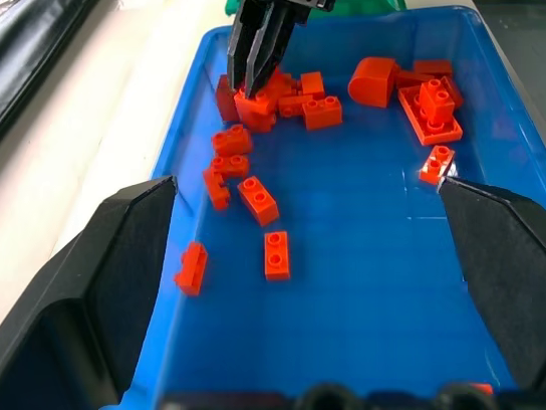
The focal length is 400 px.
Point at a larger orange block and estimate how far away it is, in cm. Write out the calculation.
Position in the image: (260, 203)
Opposite edges: (244, 180), (273, 220)
Size in pixels = √((273 − 244)² + (220 − 180)²) = 49 px
Physical size ≈ 3.4 cm
Distance = focal length × physical size ÷ size in pixels = 400 × 3.4 ÷ 49 = 27.8 cm
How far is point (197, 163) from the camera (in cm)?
29.3
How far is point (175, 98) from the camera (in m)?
0.390
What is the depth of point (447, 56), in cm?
34.2
